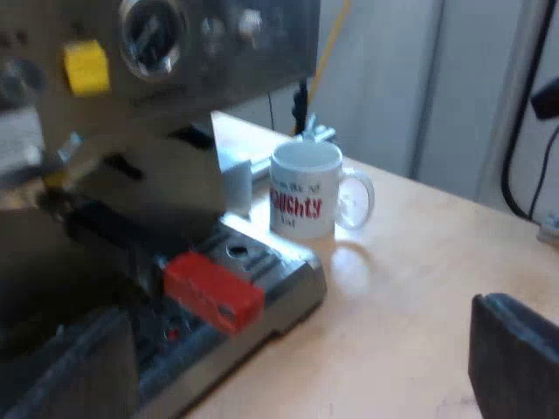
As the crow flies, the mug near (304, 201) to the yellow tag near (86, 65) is 35cm.
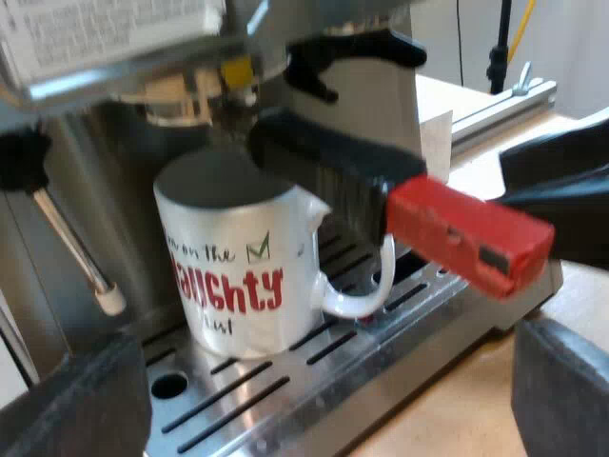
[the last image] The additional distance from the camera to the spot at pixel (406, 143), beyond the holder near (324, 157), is 25cm.
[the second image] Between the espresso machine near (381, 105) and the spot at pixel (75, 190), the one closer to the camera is the spot at pixel (75, 190).
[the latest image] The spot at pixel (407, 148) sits 45cm from the camera.
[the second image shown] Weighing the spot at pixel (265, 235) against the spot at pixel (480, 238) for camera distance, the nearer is the spot at pixel (480, 238).
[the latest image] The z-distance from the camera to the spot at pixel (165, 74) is 19cm.
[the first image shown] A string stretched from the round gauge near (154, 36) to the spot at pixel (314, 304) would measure 30cm.
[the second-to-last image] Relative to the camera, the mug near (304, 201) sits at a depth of 58cm.
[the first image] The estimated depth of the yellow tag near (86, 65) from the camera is 25cm.
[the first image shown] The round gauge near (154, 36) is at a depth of 28cm.
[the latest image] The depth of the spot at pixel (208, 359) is 33cm.
